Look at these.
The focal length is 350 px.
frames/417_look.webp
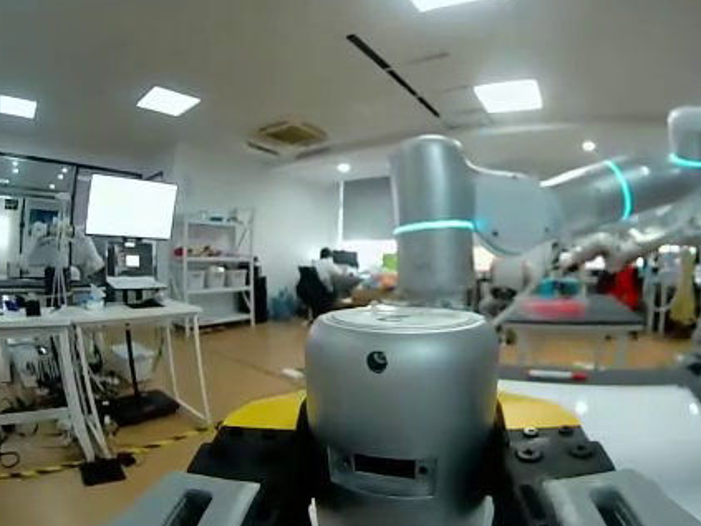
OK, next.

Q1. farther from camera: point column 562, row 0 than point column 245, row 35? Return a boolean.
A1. false

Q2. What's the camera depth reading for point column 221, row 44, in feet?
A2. approximately 7.4 feet

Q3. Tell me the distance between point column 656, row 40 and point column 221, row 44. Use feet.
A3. approximately 11.1 feet

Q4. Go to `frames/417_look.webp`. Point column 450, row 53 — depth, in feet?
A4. approximately 7.7 feet

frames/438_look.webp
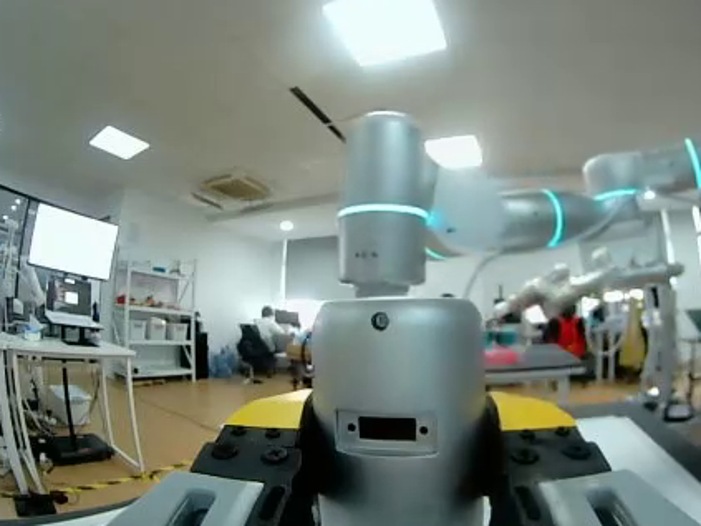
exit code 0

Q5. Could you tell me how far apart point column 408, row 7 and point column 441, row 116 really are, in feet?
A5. approximately 4.2 feet

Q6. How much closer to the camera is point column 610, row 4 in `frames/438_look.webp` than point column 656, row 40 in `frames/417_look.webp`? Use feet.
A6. 0.8 feet

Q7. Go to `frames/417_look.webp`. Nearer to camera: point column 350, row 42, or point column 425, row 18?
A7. point column 425, row 18

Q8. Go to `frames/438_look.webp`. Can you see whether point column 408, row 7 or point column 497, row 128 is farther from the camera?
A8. point column 497, row 128

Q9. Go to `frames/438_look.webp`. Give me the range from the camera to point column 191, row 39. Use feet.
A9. approximately 6.0 feet

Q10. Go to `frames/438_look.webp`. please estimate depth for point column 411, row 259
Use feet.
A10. approximately 1.1 feet

